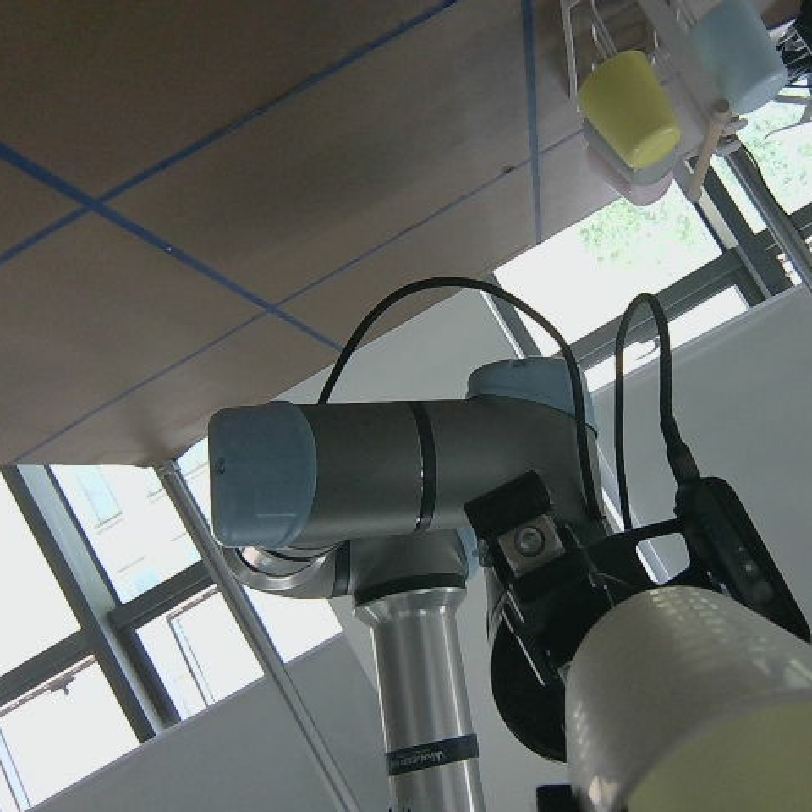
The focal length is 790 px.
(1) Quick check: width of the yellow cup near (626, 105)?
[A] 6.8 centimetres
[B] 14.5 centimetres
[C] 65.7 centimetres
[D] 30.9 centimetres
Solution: [A]
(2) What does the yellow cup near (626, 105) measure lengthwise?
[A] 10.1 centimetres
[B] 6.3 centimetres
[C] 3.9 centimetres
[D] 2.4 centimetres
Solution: [A]
